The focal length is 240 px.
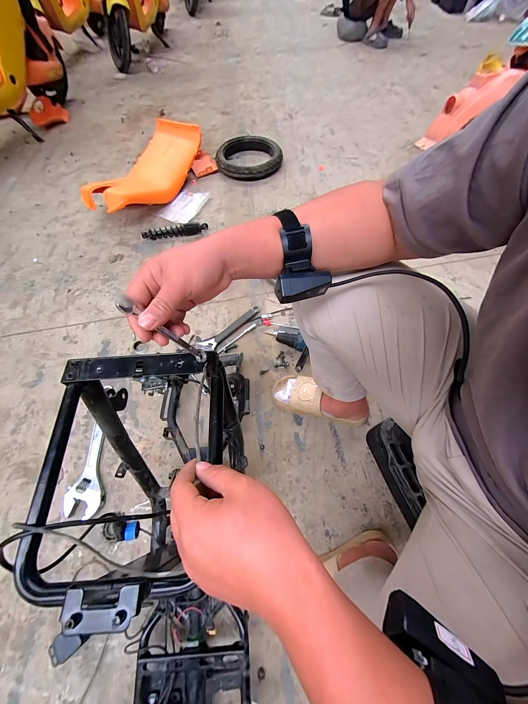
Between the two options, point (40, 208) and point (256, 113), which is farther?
point (256, 113)

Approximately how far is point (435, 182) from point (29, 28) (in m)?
2.242

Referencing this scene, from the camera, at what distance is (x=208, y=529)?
0.584 feet

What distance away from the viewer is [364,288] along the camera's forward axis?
34.7cm

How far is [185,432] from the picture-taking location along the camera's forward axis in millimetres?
701

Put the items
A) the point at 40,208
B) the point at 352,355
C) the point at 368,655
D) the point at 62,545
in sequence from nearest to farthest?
the point at 368,655, the point at 352,355, the point at 62,545, the point at 40,208

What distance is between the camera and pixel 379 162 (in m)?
1.334

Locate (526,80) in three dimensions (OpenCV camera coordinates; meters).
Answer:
(0.208, -0.215, 0.189)

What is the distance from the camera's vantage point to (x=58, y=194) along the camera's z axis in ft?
3.988

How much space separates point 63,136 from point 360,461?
2334 mm

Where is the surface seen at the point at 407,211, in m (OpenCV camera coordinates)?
(0.159, -0.156, 0.266)

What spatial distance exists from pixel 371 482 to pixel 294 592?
1.919 ft

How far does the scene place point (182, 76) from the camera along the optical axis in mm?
1863

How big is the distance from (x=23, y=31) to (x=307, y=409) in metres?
2.293

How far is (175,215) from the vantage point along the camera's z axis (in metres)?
1.124

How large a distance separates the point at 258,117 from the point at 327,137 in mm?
476

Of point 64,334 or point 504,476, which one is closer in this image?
point 504,476

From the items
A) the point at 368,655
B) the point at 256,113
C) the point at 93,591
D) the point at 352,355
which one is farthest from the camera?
the point at 256,113

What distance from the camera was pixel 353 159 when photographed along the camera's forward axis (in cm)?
135.8

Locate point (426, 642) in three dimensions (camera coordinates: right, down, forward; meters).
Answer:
(0.119, 0.213, 0.176)

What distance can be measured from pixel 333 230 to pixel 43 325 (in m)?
1.059

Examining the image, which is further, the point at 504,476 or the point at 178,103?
the point at 178,103

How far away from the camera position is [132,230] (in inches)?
43.23
